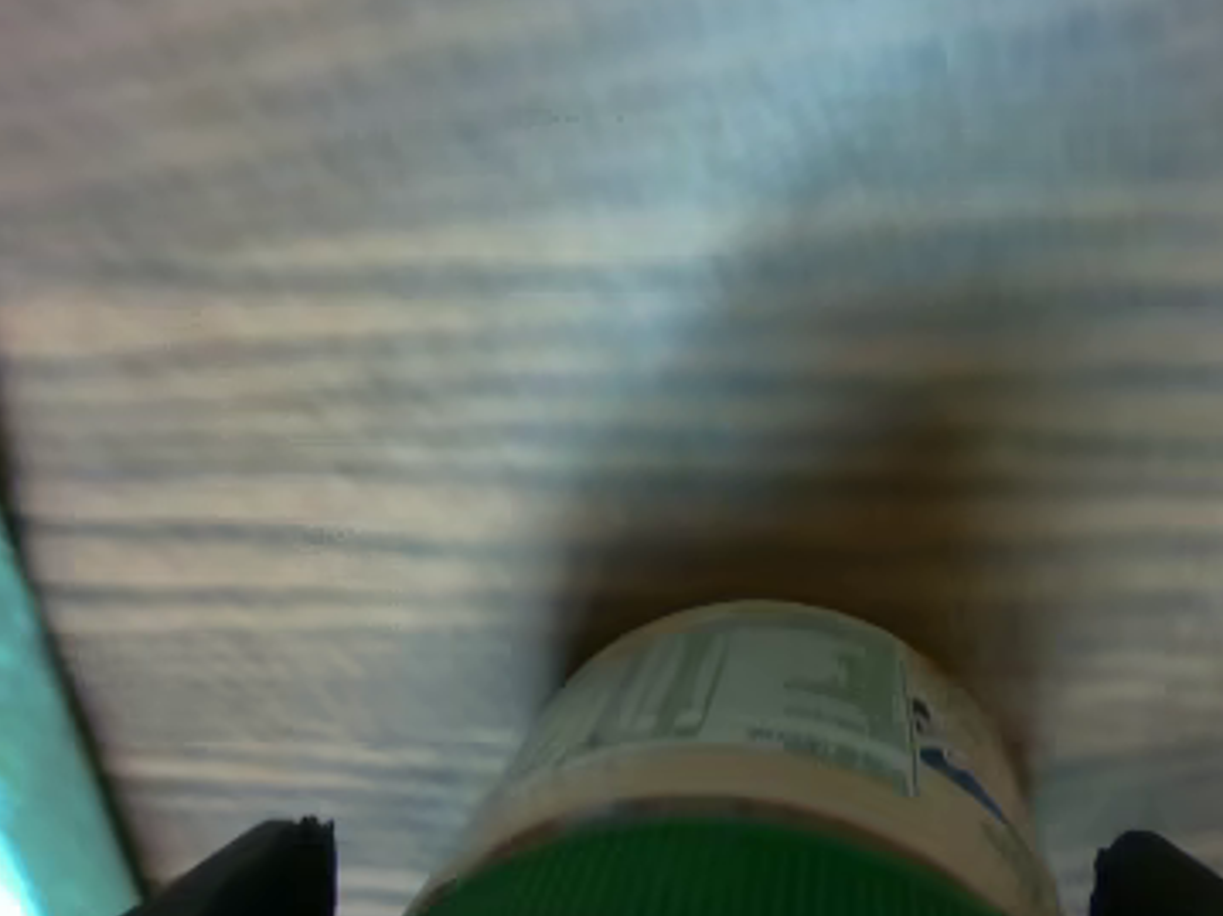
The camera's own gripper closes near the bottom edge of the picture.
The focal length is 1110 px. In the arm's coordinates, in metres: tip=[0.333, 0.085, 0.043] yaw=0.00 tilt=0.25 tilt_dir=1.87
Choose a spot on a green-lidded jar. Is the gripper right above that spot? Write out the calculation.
Green-lidded jar: at (740, 910)
Going straight down, the gripper lands at: (750, 670)
Offset right in the picture ≈ 0.003 m
Offset up in the picture ≈ 0.010 m (as if seen from straight overhead; perspective puts the point's pixel below the landing spot)
Picture right, in the arm's axes = (cos(yaw), sin(yaw)) = (cos(0.00), sin(0.00)) = (1.000, 0.000)
Picture up, in the arm's axes = (-sin(yaw), cos(yaw)) = (0.000, 1.000)
Move = offset right * picture right + offset up * picture up = 0.003 * (1.000, 0.000) + 0.010 * (0.000, 1.000) = (0.003, 0.010) m
Goal = tip + move = (0.333, 0.085) + (0.003, 0.010) = (0.336, 0.095) m
Distance to move = sqrt(0.003^2 + 0.010^2) = 0.010 m
Lined up (within 0.02 m)? 0.010 < 0.02, so yes
